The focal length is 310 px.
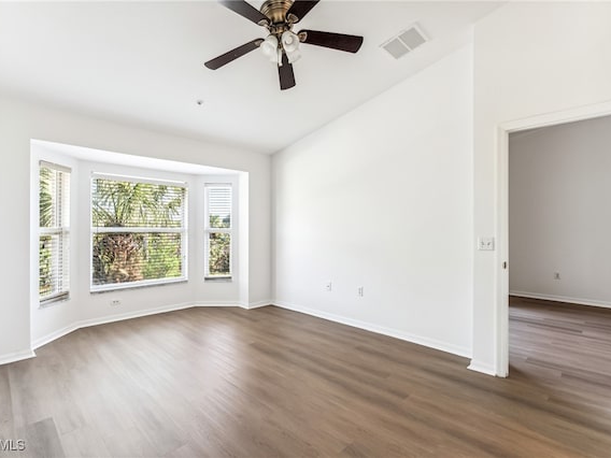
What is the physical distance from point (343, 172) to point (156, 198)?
2.97 m

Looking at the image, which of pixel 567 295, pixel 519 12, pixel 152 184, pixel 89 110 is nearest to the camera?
pixel 519 12

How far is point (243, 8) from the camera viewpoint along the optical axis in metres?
1.87

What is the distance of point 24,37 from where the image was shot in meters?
2.27

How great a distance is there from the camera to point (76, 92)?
2.98 m

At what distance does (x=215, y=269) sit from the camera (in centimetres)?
532

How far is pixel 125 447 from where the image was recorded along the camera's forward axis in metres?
1.78

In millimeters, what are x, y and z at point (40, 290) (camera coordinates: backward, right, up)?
(-3485, -3113, -724)

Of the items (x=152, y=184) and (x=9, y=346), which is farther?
(x=152, y=184)

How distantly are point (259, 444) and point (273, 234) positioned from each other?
12.4 ft

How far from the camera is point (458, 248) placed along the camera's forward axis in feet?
10.8

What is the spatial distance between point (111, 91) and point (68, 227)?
6.36 feet

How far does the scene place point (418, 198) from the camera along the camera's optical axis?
3.60 metres

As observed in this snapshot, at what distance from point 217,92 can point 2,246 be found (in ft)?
8.69

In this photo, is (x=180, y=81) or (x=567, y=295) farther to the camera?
(x=567, y=295)

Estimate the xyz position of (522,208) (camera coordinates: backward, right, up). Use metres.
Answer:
(-6.08, 4.16, 0.41)

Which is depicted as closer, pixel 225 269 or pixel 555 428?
pixel 555 428

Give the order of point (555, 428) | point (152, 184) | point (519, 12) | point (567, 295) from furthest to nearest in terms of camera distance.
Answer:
point (567, 295)
point (152, 184)
point (519, 12)
point (555, 428)

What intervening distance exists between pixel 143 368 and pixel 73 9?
2972 millimetres

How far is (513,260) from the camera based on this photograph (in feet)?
20.3

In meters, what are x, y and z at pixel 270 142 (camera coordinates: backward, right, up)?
(-4.89, -0.57, 1.39)

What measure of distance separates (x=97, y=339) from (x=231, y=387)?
2159 mm

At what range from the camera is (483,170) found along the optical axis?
293 cm
